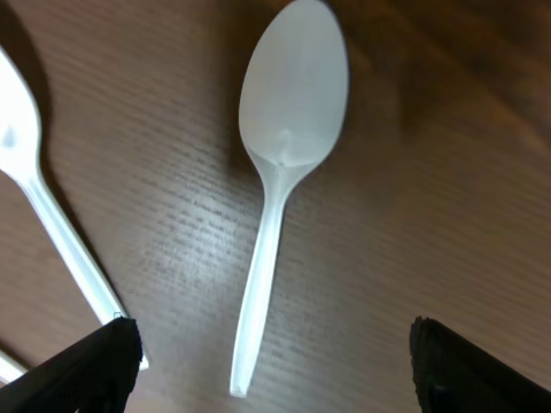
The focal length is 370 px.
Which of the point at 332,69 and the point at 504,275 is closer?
the point at 332,69

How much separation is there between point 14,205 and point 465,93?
0.601 ft

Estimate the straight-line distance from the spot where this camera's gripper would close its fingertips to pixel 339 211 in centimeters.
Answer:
6.9

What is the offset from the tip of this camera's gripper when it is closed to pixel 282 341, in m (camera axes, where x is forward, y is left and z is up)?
(0.075, -0.006, -0.028)

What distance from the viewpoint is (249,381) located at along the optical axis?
17.8 cm

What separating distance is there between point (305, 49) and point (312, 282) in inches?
3.64

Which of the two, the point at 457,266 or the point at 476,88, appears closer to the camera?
the point at 476,88

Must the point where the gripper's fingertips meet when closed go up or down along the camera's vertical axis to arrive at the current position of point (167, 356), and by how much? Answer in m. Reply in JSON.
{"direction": "down", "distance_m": 0.037}

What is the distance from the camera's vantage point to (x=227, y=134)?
14.1cm

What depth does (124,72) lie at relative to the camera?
136 mm

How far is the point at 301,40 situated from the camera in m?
0.130

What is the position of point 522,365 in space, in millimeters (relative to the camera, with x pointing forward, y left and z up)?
(170, -113, -73)

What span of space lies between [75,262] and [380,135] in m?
0.135

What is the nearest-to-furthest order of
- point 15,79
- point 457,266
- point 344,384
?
point 15,79 → point 457,266 → point 344,384

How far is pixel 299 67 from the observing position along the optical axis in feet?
0.432

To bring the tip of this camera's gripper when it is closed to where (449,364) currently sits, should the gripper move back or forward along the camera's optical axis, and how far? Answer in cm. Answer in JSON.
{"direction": "back", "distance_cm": 2.1}

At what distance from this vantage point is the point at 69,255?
0.156 meters

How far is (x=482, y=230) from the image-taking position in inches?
5.90

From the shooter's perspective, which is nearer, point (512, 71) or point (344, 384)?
point (512, 71)

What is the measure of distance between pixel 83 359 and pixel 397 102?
0.124 meters

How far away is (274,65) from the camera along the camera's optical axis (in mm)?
132

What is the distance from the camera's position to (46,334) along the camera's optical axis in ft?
0.571

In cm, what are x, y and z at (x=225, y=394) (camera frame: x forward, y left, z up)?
(18.1, 2.5, -9.2)

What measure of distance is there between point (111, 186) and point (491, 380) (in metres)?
0.140

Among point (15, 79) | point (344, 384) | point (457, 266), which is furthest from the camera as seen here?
point (344, 384)

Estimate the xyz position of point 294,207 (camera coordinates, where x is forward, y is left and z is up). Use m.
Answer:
(0.149, -0.007, 0.000)

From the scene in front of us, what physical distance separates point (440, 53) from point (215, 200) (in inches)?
3.87
